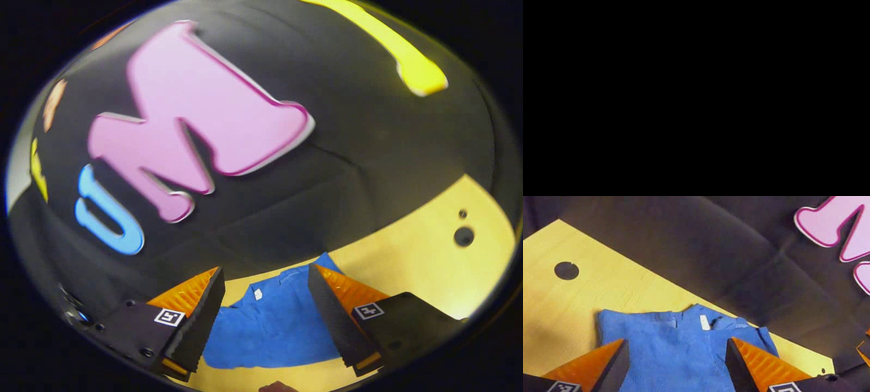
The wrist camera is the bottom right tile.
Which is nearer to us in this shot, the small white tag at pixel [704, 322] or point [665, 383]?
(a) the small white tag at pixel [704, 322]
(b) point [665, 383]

(b) point [665, 383]

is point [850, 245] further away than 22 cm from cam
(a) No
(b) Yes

(b) Yes

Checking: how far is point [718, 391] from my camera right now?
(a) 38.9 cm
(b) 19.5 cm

(a) 38.9 cm

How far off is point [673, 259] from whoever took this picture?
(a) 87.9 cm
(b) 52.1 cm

(b) 52.1 cm

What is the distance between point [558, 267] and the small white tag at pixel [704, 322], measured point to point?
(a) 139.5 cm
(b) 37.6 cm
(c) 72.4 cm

(b) 37.6 cm

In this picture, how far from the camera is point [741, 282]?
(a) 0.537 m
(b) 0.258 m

(a) 0.537 m

